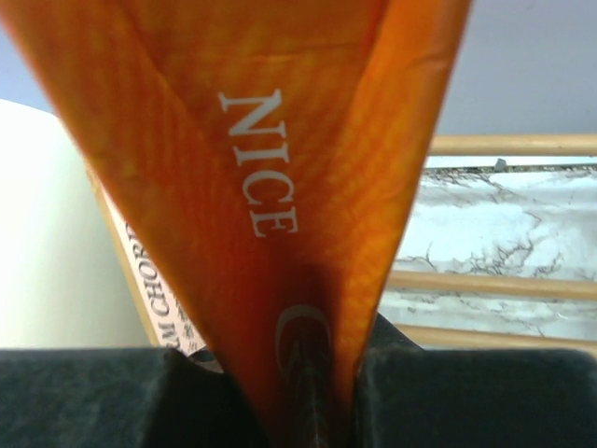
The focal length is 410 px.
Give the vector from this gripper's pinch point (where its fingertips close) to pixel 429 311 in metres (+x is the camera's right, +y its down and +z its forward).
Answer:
(0.112, 0.061, 0.213)

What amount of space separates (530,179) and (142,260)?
1.156ft

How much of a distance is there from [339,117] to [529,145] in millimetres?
246

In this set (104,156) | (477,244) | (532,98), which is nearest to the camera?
(104,156)

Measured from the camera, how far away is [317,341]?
0.083m

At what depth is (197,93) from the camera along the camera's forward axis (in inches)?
2.48

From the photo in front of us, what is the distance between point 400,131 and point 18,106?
0.986ft

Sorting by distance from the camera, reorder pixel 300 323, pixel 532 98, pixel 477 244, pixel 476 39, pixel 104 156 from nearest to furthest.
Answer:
pixel 104 156 < pixel 300 323 < pixel 476 39 < pixel 532 98 < pixel 477 244

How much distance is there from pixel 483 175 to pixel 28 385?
413 millimetres

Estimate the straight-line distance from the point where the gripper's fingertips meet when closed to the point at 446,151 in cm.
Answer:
17.7

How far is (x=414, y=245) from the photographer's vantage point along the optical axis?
0.386 metres

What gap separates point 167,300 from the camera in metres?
0.192

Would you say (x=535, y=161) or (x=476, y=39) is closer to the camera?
(x=476, y=39)

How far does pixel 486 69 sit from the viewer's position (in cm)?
30.2

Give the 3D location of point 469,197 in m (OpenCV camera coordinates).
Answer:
(0.169, -0.026, 0.384)

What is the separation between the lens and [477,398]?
0.098ft

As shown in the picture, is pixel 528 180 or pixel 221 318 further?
pixel 528 180

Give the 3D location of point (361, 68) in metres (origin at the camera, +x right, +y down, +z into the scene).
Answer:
(0.009, -0.023, 0.060)

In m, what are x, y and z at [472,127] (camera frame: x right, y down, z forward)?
(0.164, -0.091, 0.367)

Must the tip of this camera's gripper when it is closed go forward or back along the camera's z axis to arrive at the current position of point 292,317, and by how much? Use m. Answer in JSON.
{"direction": "back", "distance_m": 0.067}

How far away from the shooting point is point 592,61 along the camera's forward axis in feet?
0.912

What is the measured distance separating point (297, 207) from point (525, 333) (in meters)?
0.338

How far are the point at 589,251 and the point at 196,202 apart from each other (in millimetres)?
386

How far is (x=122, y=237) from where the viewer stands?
17.9cm

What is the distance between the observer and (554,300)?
13.00 inches

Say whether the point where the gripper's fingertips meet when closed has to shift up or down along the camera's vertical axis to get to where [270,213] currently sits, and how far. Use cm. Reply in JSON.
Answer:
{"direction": "up", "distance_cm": 2.1}

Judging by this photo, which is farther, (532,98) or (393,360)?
(532,98)
